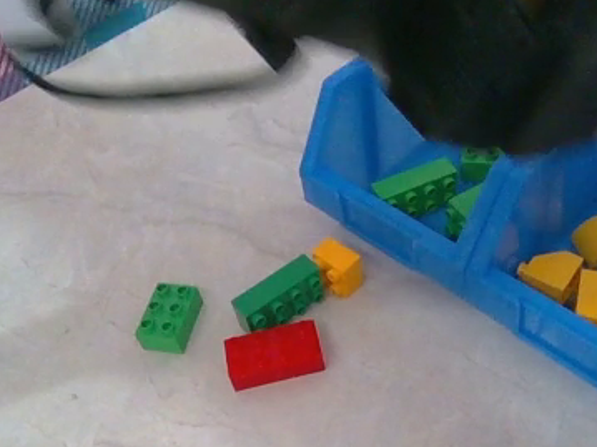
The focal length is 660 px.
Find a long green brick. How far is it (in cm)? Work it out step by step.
Pixel: (281, 293)
Edges: (240, 325), (321, 271)
Apparent size = sqrt((321 - 240)**2 + (325 - 271)**2) = 97 px
Physical size ~ 6.9 cm
Depth = focal length * physical size / apparent size = 660 * 6.9 / 97 = 46.9 cm
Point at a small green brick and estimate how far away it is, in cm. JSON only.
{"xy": [170, 316], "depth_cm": 46.4}
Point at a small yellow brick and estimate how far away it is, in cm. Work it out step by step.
Pixel: (336, 265)
Edges: (328, 237), (351, 292)
Apparent size = sqrt((351 - 328)**2 + (292 - 237)**2) = 60 px
Physical size ~ 4.3 cm
Depth = focal length * physical size / apparent size = 660 * 4.3 / 60 = 47.3 cm
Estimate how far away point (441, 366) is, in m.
0.44
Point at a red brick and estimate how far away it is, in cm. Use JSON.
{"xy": [273, 354], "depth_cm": 43.5}
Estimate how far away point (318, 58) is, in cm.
66.1
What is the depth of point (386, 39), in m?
0.19
